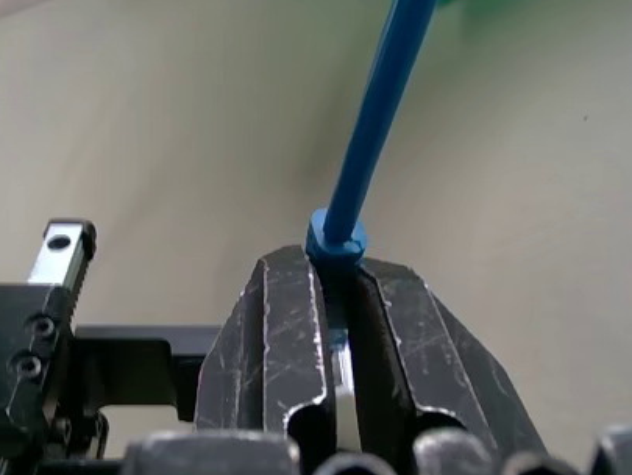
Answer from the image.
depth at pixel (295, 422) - 62 millimeters.
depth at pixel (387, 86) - 78 millimeters.
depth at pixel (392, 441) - 68 millimeters.
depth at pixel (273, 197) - 201 millimeters.
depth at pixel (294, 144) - 209 millimeters.
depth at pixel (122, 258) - 228 millimeters.
